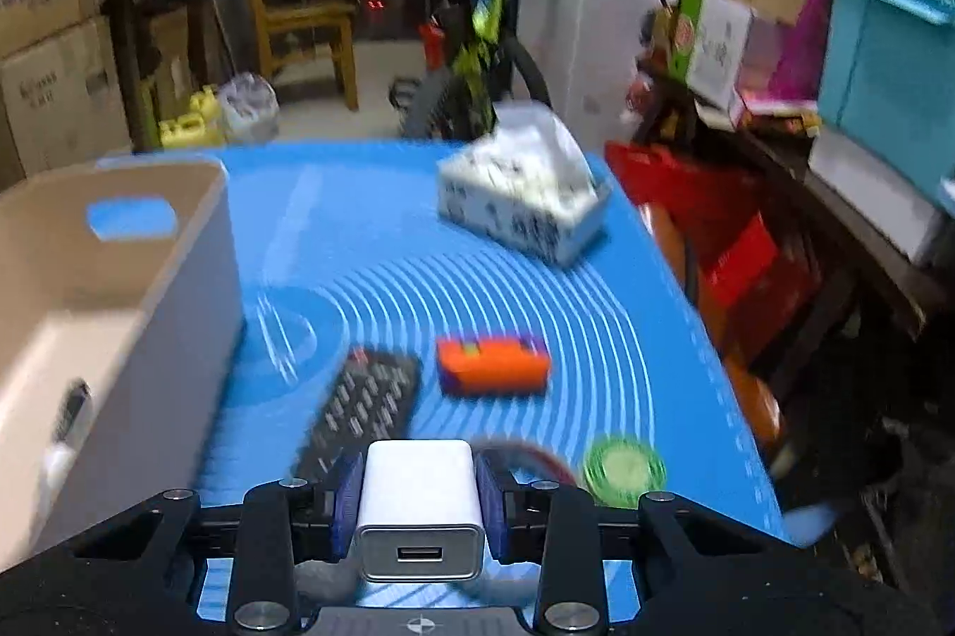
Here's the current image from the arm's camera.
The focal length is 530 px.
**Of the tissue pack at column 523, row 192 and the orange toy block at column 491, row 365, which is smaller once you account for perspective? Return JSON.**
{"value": "orange toy block"}

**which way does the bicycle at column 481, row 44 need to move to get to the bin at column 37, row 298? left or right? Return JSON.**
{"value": "left"}

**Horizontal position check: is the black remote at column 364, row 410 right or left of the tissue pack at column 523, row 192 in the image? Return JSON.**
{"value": "left"}

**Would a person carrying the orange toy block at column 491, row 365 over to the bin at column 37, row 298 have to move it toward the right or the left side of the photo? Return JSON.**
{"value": "left"}

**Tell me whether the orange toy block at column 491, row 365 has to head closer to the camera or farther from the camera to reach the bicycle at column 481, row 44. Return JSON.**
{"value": "farther"}

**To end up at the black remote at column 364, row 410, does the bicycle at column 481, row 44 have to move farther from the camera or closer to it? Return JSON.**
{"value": "closer"}

